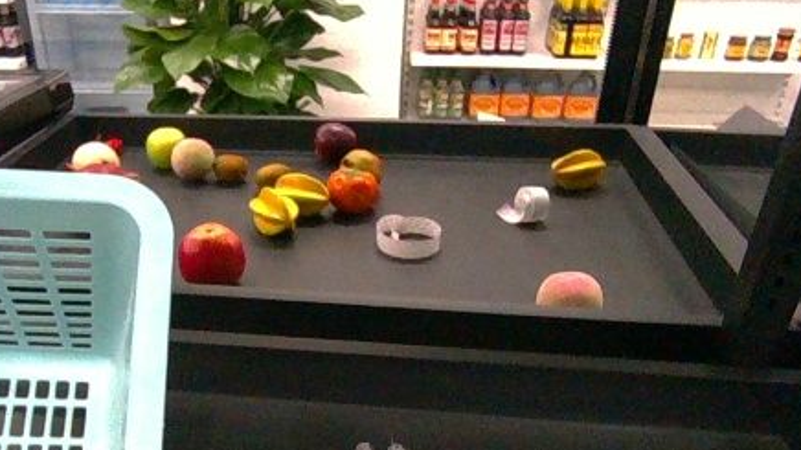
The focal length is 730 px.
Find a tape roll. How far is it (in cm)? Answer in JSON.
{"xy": [403, 236], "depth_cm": 112.6}
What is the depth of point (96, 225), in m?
0.390
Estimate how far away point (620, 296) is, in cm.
97.8
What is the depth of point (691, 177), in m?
1.168
